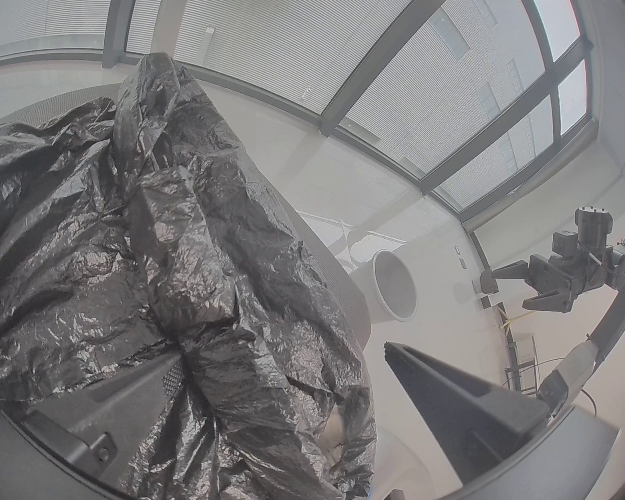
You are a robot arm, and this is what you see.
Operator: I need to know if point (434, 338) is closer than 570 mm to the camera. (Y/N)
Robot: N.
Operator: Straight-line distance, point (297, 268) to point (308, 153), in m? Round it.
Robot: About 1.12 m.
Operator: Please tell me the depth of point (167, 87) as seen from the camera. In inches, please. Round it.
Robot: About 3 in.
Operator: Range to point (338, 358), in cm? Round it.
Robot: About 12 cm.
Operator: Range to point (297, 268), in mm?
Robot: About 120 mm.
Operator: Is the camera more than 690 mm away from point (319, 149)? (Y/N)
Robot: Y.
